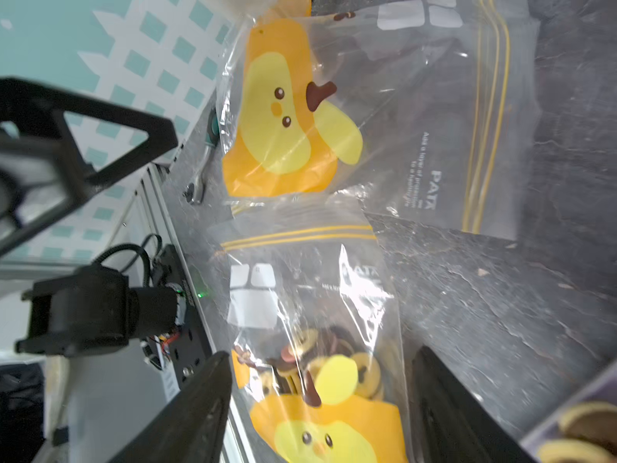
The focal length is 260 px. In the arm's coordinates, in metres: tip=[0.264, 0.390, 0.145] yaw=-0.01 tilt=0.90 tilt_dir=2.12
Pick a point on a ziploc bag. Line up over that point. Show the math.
Ziploc bag: pixel (343, 420)
Going straight down, the gripper lands at: (412, 334)
Error right in the picture ≈ -0.035 m
Error up in the picture ≈ -0.046 m
Picture right, in the arm's axes = (cos(yaw), sin(yaw)) = (cos(-0.01), sin(-0.01)) = (1.000, -0.010)
Picture up, in the arm's axes = (-sin(yaw), cos(yaw)) = (0.010, 1.000)
Move = error right × picture right + error up × picture up = -0.035 × (1.000, -0.010) + (-0.046) × (0.010, 1.000) = (-0.035, -0.046) m
Goal = tip + move = (0.264, 0.390) + (-0.035, -0.046) = (0.229, 0.344) m
Length of the move = √((-0.035)² + (-0.046)²) = 0.058 m
Lined up to begin with (within 0.02 m)? 0.058 ≥ 0.02, so no
